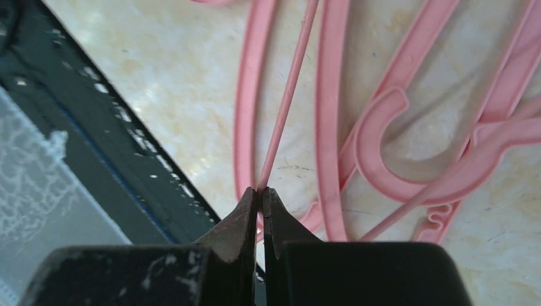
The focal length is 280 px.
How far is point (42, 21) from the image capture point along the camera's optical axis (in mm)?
252

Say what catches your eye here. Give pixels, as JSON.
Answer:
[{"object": "thick hangers", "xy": [332, 127]}, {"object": "thin pink hanger", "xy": [288, 95]}]

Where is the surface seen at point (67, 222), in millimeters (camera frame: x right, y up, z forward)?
(-253, -84, 340)

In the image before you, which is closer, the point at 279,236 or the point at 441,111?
the point at 279,236

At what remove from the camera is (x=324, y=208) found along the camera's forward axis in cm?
20.3

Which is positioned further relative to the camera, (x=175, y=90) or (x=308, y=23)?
(x=175, y=90)

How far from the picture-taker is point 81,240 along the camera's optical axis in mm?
344

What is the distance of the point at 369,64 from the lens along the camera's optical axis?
0.174 metres

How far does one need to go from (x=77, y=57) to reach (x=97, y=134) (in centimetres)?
7.4

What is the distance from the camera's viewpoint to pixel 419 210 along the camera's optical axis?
0.630ft

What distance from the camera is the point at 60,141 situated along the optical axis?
293 millimetres

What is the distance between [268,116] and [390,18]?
10.0 cm

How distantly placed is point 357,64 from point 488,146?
0.094 meters

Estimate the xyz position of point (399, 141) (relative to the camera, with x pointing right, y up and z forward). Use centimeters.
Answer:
(8.6, 0.9, 18.3)

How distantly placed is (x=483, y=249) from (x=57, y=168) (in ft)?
1.351

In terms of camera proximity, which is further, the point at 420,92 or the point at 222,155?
the point at 222,155

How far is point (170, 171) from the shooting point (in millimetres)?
261

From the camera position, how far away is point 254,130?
8.38 inches
